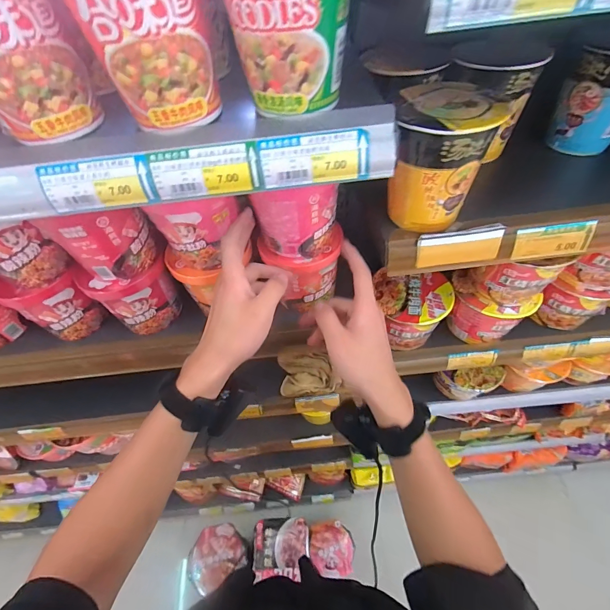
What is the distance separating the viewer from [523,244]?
37.6cm

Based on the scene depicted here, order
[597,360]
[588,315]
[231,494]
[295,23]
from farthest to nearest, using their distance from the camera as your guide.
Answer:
[231,494], [597,360], [588,315], [295,23]

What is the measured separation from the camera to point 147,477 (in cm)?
30.8

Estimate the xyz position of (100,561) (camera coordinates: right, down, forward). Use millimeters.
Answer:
(-182, 228, 296)

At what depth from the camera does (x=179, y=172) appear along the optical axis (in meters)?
0.273

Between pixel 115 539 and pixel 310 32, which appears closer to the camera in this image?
pixel 310 32

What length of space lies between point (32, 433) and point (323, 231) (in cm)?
73.9

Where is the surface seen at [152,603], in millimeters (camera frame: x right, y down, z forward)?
(-538, 1056, 1175)

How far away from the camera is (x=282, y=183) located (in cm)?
28.2

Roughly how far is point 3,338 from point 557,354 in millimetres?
911

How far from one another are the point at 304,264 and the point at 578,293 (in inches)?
17.32

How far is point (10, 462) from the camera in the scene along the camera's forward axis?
864mm

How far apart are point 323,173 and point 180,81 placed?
13.2cm

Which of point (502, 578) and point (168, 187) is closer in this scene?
point (168, 187)

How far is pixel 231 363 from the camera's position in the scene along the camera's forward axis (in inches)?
12.59

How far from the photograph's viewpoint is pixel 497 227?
0.357 metres

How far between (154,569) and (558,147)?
167.0 cm

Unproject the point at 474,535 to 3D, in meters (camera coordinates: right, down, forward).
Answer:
(0.171, 0.232, 0.335)

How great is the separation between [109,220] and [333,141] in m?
0.251

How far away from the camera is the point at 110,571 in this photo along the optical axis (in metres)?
0.302

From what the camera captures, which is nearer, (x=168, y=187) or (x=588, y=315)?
(x=168, y=187)

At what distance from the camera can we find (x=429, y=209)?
1.118ft

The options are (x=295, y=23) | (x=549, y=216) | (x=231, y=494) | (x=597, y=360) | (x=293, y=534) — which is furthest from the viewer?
(x=231, y=494)
